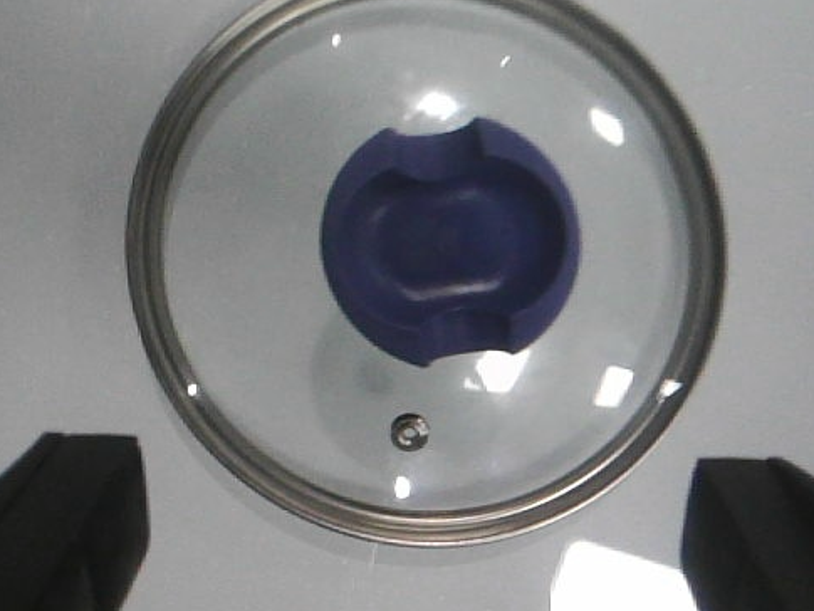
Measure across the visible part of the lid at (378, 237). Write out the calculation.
True size ~ 17.5 cm
Opposite edges: (142, 159), (705, 347)
Size in the image = sqrt((705 - 142)**2 + (347 - 159)**2) = 594 px
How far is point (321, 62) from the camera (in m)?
0.246
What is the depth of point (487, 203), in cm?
19.7
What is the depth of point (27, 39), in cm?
24.0
